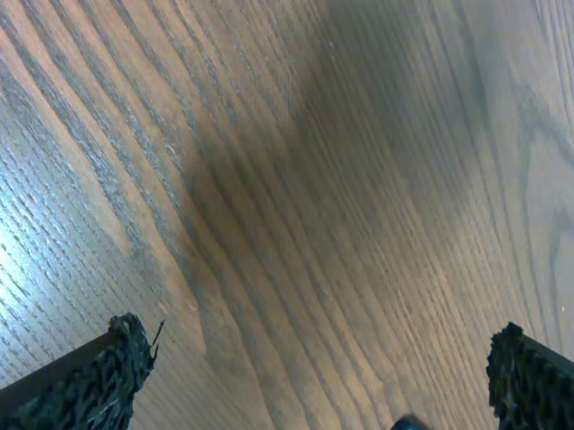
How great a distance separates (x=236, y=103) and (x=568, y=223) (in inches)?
10.44

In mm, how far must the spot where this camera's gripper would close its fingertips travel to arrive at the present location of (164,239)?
107

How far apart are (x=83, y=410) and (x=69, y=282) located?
0.098m

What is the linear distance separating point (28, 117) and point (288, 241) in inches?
4.76

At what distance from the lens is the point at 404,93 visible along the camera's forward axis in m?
0.214

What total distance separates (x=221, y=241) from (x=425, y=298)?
133 mm

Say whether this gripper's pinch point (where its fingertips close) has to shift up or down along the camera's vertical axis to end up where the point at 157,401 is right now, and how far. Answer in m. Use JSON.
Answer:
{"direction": "down", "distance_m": 0.054}

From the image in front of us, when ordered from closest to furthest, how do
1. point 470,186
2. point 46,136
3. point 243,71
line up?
1. point 46,136
2. point 243,71
3. point 470,186

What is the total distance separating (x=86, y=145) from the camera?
164mm

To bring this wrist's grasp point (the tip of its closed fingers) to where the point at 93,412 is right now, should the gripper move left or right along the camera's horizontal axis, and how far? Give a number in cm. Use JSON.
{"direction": "left", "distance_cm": 4.8}

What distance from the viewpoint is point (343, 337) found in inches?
8.64

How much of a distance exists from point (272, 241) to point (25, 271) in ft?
0.338

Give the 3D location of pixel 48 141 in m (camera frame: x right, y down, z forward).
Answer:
(-0.093, -0.029, 0.159)

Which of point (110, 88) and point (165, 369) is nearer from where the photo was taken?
point (110, 88)

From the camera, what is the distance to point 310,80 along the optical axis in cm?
19.4

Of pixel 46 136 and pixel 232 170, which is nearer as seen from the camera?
pixel 46 136

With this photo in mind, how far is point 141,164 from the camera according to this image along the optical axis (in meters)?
0.172

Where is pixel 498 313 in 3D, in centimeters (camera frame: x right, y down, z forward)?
(15.0, 7.0, 26.3)

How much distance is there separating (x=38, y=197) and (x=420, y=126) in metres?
0.191

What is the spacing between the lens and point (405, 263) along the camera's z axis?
0.229 metres

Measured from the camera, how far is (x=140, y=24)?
16.5cm

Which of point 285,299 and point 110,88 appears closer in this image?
point 110,88

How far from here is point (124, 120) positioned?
0.550 feet

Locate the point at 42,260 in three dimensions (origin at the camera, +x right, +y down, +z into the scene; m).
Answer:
(-0.098, 0.019, 0.164)

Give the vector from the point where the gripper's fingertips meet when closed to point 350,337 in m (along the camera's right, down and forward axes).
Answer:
(0.030, 0.037, 0.126)

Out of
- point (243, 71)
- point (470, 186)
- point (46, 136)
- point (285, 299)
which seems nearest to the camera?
point (46, 136)

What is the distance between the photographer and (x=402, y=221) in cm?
22.4
